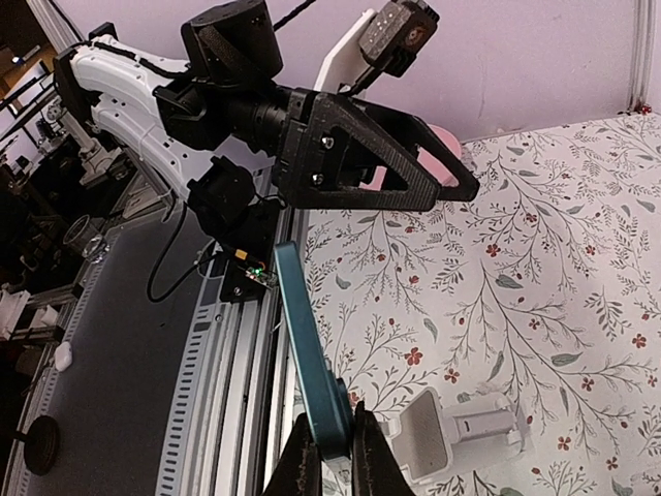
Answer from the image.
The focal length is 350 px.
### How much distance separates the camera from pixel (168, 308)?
About 51.6 cm.

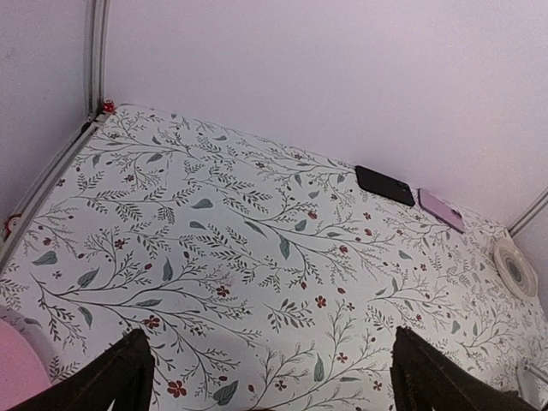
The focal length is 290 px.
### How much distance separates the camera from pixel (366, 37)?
About 41.9 cm.

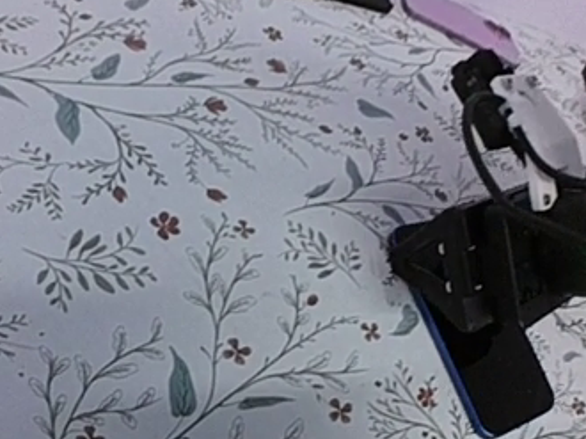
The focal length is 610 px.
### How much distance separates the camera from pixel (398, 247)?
About 36.3 cm.

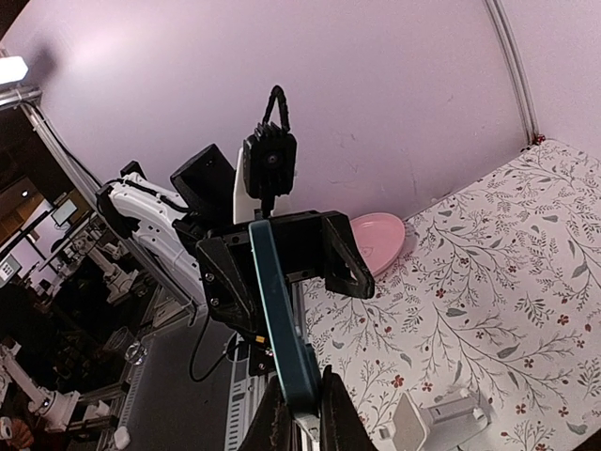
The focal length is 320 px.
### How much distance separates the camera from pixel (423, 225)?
About 63.4 cm.

